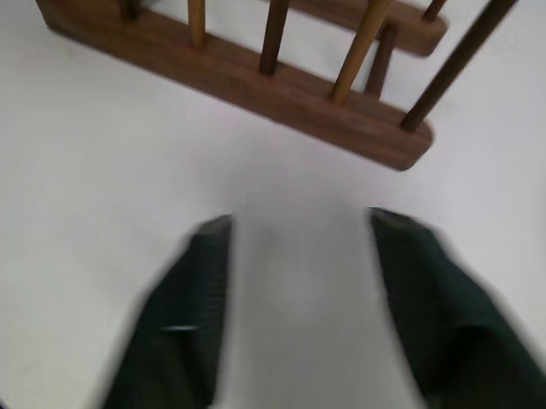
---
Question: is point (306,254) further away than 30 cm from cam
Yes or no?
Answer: no

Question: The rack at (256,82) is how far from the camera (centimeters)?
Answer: 16.2 cm

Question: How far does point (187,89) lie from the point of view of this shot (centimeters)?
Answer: 18.0 cm

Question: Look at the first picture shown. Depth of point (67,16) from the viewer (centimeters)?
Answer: 16.9 cm

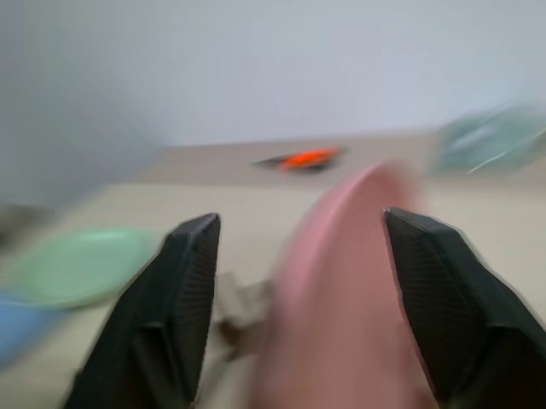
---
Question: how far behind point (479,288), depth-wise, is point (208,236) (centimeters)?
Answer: 2.5 cm

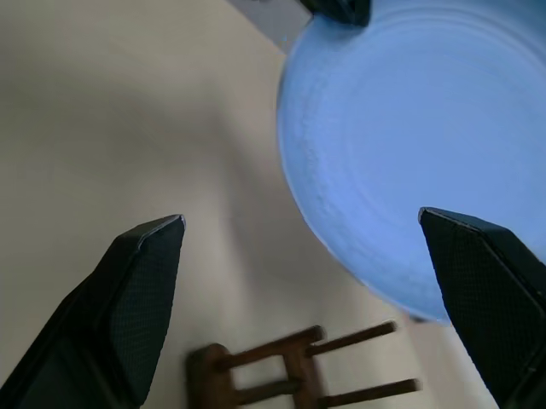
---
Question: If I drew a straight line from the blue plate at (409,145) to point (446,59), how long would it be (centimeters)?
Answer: 6.1 cm

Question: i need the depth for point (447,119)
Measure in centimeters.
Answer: 19.2 cm

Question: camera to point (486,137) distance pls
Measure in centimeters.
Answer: 19.0 cm

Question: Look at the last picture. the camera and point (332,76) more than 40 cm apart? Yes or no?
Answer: no

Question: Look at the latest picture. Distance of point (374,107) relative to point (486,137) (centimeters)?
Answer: 6.6 cm

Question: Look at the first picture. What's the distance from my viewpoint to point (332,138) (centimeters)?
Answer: 16.9 cm

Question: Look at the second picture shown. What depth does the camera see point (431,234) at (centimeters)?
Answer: 7.3 cm

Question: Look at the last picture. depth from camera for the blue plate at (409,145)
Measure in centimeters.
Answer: 18.8 cm

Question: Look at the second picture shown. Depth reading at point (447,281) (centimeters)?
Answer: 6.7 cm

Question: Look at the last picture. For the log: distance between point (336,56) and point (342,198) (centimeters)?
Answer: 8.3 cm

